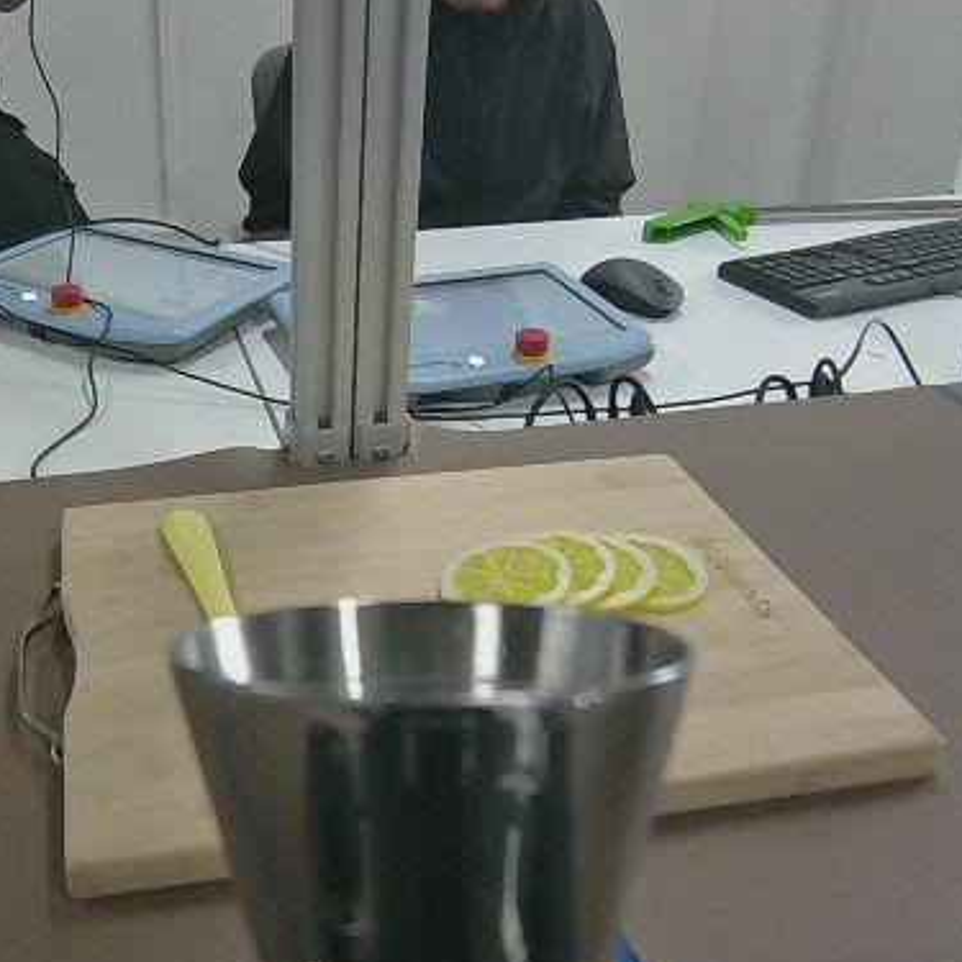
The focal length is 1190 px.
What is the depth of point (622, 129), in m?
1.740
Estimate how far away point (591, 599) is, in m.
0.518
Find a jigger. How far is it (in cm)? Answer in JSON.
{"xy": [434, 773], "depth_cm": 9.7}
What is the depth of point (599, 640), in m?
0.149
